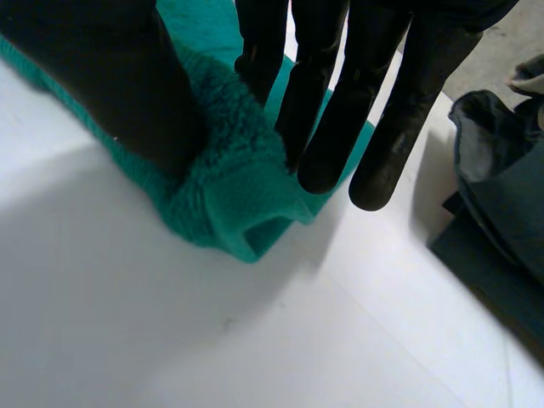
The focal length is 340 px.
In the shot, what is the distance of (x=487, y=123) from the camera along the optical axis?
252mm

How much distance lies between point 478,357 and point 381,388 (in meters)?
0.080

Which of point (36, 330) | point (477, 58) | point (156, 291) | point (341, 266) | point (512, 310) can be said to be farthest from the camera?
point (477, 58)

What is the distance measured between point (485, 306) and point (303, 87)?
0.576ft

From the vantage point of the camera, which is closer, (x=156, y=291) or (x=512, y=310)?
(x=156, y=291)

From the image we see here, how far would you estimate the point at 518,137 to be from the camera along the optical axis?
0.219 meters

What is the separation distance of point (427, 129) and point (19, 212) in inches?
14.31

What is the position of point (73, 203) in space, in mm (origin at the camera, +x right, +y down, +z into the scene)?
(-63, 1, 107)

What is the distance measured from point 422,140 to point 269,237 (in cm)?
25.1

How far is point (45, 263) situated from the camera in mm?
93

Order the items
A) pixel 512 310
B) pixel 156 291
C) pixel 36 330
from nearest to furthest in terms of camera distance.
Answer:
pixel 36 330, pixel 156 291, pixel 512 310

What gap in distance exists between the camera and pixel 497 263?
0.597 ft

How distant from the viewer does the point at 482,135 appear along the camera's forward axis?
236 mm

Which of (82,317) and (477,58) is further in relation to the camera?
(477,58)

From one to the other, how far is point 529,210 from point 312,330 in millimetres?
115

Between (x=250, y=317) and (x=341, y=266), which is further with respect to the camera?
(x=341, y=266)

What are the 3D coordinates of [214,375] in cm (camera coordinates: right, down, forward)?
(-1.6, 5.2, 9.9)

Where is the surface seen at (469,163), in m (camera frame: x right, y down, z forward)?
(0.123, -0.023, 0.203)

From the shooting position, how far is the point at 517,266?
0.173m

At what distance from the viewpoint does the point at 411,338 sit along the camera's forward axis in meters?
0.154

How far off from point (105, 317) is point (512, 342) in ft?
0.726

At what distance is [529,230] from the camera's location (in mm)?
156

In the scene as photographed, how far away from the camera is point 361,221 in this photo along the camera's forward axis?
188 millimetres
